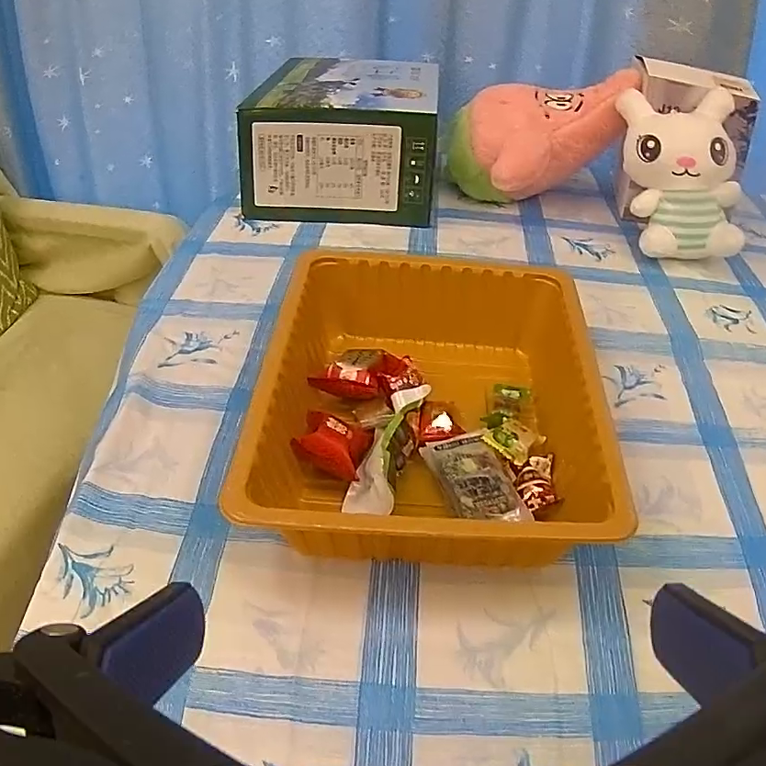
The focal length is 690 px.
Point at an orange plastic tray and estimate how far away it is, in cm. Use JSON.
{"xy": [430, 285], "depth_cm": 53.0}
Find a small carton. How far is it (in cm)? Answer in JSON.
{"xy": [697, 94], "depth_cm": 64.7}
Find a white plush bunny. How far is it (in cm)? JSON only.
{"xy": [686, 177], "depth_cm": 63.8}
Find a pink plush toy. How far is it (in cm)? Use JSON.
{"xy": [540, 137], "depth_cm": 69.8}
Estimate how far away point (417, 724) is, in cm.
32.1
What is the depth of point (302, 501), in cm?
42.1
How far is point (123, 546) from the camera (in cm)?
38.2
